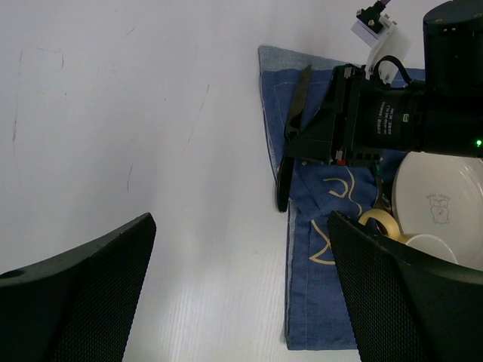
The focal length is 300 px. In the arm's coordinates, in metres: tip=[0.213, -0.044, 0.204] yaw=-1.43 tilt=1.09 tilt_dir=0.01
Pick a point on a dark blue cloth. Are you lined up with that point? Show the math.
Dark blue cloth: at (318, 323)
Spot straight below the gripper: (201, 231)
Offset right in the image ≈ 0.135 m
Offset up in the image ≈ -0.105 m
Image right, in the arm's axes = (cos(yaw), sin(yaw)) = (cos(-1.43), sin(-1.43)) = (0.140, -0.990)
Image up, in the arm's axes = (-sin(yaw), cos(yaw)) = (0.990, 0.140)
Move = offset right × image right + offset up × image up = 0.135 × (0.140, -0.990) + (-0.105) × (0.990, 0.140) = (-0.085, -0.148) m
New position = tip + move = (0.213, -0.044) + (-0.085, -0.148) = (0.128, -0.192) m
Length of the move = √((-0.085)² + (-0.148)²) = 0.171 m
Lined up (within 0.02 m)? 0.171 ≥ 0.02, so no
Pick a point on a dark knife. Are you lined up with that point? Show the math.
Dark knife: at (297, 105)
Spot straight below the gripper: (201, 231)
Offset right in the image ≈ 0.118 m
Offset up in the image ≈ 0.159 m
Image right, in the arm's axes = (cos(yaw), sin(yaw)) = (cos(-1.43), sin(-1.43)) = (0.140, -0.990)
Image up, in the arm's axes = (-sin(yaw), cos(yaw)) = (0.990, 0.140)
Move = offset right × image right + offset up × image up = 0.118 × (0.140, -0.990) + 0.159 × (0.990, 0.140) = (0.174, -0.095) m
New position = tip + move = (0.213, -0.044) + (0.174, -0.095) = (0.387, -0.139) m
Length of the move = √(0.174² + (-0.095)²) = 0.198 m
Lined up (within 0.02 m)? 0.198 ≥ 0.02, so no
